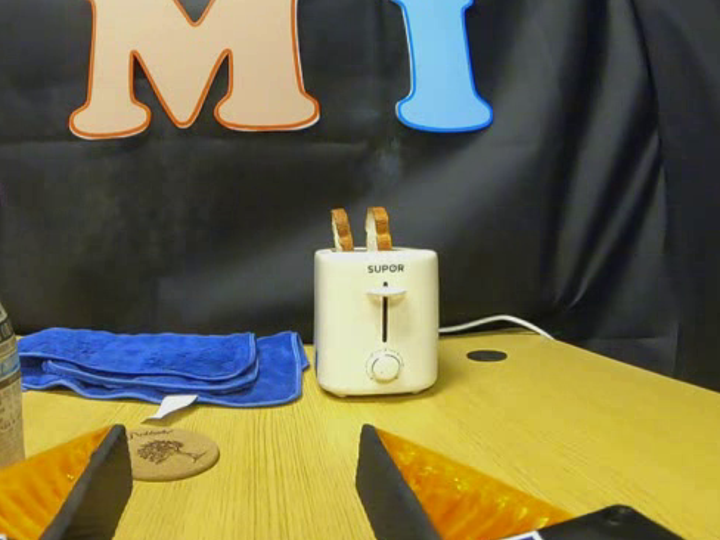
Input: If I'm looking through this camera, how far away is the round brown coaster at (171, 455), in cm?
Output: 33.7 centimetres.
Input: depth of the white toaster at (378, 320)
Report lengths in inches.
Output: 18.5 inches.
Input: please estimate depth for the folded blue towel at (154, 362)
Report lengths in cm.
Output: 50.7 centimetres.
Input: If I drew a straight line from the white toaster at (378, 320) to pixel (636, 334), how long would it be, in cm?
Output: 68.5 centimetres.
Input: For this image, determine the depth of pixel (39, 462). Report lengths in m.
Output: 0.106 metres.
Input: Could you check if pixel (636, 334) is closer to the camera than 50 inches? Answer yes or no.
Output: Yes.
